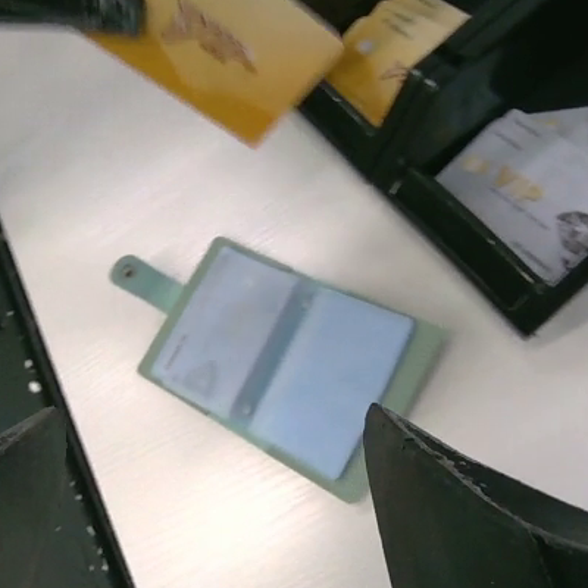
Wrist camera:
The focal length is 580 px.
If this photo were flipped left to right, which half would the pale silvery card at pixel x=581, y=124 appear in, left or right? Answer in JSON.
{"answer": "left"}
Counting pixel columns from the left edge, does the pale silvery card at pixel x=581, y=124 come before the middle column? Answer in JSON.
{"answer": "no"}
